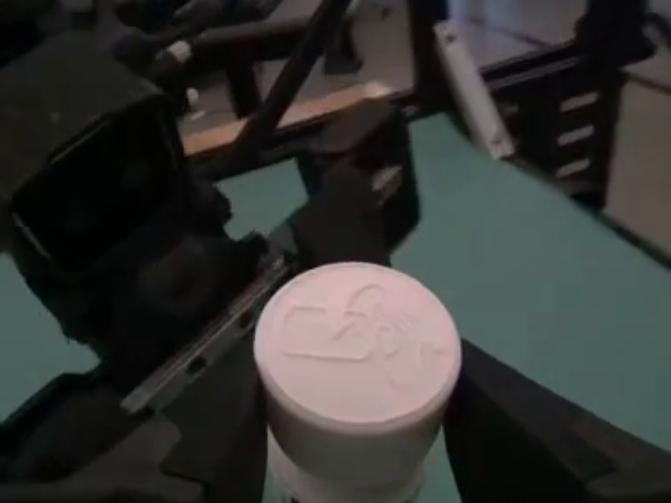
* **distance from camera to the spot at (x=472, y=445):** 8.7 centimeters.
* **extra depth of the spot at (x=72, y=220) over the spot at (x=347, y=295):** 4.6 centimeters.
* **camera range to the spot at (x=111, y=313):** 15.3 centimeters.
